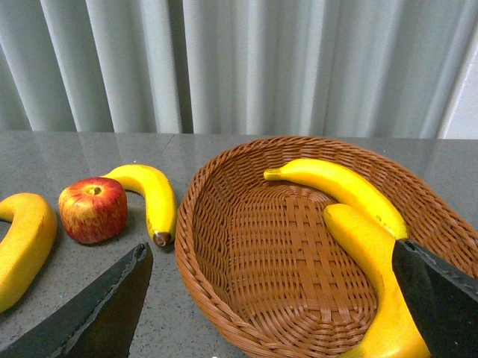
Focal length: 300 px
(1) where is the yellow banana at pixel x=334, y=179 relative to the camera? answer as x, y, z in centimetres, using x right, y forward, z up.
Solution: (11.9, 37.6, 0.4)
